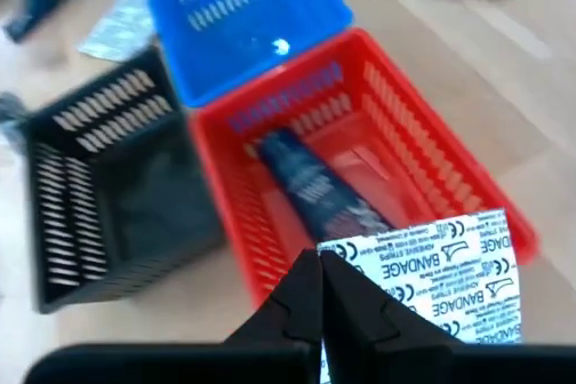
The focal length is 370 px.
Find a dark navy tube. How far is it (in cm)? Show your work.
Location: (337, 215)
Edges: (298, 213), (336, 174)
Apparent size = √((336 − 298)² + (213 − 174)²) = 54 px
Real size ≈ 3.1 cm
Depth = focal length × real size / apparent size = 370 × 3.1 / 54 = 21.2 cm
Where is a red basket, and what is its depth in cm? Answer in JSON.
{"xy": [340, 95], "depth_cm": 24.0}
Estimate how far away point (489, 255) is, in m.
0.129
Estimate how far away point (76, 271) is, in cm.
22.1
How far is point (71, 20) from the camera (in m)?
0.410
